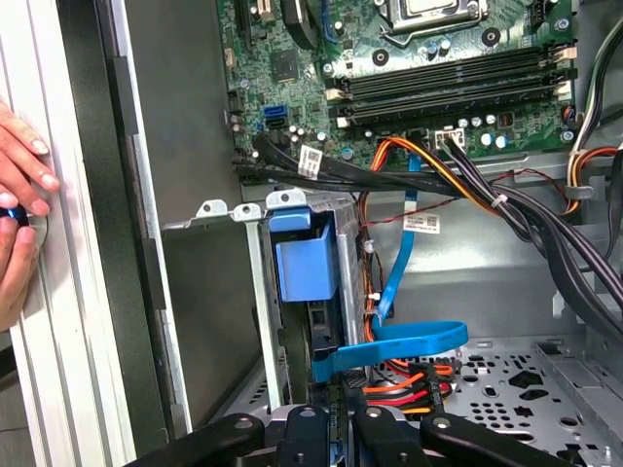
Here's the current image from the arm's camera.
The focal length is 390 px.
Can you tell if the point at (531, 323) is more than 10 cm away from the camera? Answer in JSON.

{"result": true}

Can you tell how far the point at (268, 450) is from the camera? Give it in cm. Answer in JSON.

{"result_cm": 10.5}

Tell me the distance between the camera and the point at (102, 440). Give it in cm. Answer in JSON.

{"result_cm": 40.3}

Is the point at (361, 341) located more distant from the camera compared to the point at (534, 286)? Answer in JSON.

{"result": false}

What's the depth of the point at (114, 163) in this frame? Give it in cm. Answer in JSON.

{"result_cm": 16.1}

